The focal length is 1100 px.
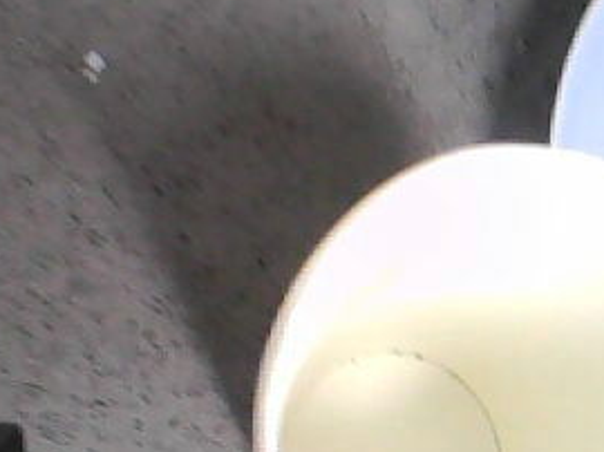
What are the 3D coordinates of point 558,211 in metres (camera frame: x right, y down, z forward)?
(0.045, -0.003, 0.193)

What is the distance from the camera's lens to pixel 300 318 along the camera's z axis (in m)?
0.171

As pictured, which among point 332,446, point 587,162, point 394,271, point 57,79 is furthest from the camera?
point 57,79

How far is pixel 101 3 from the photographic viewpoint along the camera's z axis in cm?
30.8

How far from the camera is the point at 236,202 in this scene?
11.72 inches

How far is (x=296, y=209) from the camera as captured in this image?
0.980 feet

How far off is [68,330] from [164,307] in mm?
25

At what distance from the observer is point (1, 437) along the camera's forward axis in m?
0.112

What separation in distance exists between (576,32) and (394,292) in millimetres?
123

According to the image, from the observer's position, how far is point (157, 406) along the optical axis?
0.283 m

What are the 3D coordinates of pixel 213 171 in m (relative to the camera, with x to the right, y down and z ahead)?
(-0.024, -0.015, 0.299)

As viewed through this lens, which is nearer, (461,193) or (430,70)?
(461,193)

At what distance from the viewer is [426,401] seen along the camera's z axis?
28.1 centimetres

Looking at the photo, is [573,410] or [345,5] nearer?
[573,410]

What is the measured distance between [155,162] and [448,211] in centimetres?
12.6

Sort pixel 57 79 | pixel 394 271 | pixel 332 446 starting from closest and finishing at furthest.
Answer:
pixel 394 271 → pixel 332 446 → pixel 57 79

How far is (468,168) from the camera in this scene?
174 mm

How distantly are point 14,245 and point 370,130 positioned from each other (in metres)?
0.100

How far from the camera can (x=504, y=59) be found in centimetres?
31.4

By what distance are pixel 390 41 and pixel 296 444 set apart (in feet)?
0.382

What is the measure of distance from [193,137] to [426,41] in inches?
2.84

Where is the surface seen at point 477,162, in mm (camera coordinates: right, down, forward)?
(28, -10, 174)
